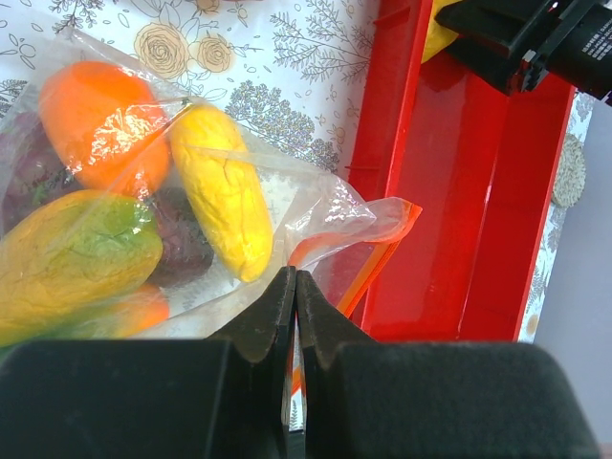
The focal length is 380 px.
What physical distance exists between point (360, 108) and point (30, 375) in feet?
1.279

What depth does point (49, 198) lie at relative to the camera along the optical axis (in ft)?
0.715

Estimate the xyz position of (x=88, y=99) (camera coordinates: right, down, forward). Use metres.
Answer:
(-0.116, -0.074, 0.206)

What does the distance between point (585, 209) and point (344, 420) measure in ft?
2.799

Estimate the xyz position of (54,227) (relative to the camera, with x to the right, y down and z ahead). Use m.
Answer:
(-0.125, -0.003, 0.190)

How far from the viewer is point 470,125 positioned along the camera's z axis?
0.480 metres

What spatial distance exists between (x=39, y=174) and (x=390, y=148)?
256 mm

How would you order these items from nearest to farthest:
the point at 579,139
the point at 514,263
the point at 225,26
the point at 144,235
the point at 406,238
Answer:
the point at 144,235 < the point at 225,26 < the point at 406,238 < the point at 514,263 < the point at 579,139

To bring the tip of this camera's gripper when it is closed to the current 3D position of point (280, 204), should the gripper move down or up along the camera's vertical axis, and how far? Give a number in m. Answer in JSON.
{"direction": "up", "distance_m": 0.039}

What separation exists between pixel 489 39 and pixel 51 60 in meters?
0.335

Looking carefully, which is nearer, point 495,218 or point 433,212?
point 433,212

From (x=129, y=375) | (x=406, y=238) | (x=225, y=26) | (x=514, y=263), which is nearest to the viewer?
(x=129, y=375)

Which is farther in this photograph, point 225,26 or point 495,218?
point 495,218

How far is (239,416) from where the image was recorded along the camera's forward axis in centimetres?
4.1

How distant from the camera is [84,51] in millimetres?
252

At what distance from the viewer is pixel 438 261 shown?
0.492 m

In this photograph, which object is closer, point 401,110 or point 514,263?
point 401,110

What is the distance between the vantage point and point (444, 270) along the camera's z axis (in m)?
0.501

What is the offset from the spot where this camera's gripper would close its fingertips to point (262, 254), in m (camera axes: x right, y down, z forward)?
(-0.023, -0.003, 0.105)

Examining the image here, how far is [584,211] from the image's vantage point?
69.4cm

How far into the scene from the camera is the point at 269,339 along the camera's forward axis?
7.8cm

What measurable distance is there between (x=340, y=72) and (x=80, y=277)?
294 millimetres

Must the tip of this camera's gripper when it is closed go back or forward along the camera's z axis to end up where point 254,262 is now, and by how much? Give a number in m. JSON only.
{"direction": "forward", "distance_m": 0.102}

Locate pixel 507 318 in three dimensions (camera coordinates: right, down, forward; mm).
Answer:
(278, 114, 495)

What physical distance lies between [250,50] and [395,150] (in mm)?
149

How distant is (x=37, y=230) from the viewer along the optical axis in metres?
0.189

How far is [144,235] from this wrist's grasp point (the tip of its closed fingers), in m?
0.106
